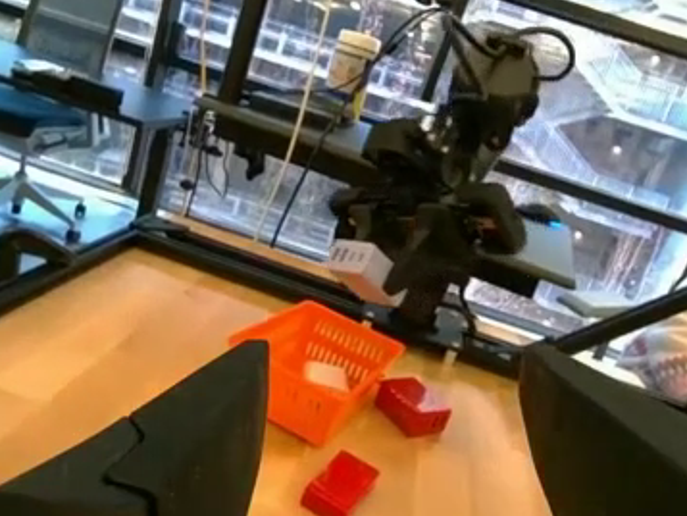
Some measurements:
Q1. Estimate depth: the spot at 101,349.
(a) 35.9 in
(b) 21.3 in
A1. b

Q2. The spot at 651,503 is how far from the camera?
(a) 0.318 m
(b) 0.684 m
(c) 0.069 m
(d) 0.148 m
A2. c

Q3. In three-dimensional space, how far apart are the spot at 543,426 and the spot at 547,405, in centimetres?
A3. 0.4 cm.

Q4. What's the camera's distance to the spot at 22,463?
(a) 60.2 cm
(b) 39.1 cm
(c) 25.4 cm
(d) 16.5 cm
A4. b

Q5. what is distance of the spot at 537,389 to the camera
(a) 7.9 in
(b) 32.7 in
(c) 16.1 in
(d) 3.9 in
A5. d

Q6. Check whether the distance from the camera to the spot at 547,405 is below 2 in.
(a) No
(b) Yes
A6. a

